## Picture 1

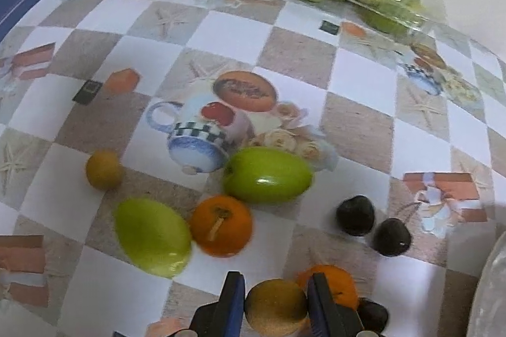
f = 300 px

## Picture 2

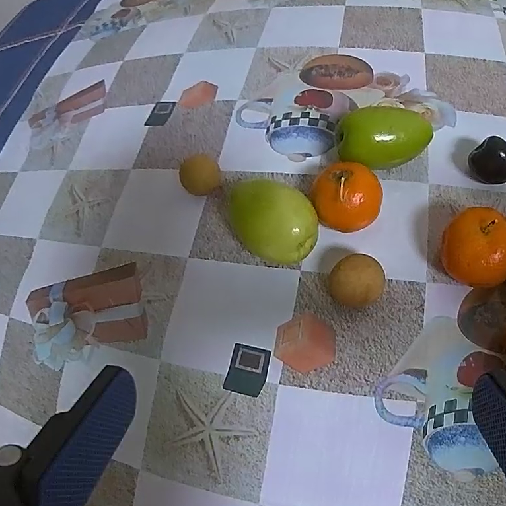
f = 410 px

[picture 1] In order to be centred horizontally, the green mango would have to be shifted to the right.
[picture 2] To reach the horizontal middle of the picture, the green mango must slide left.
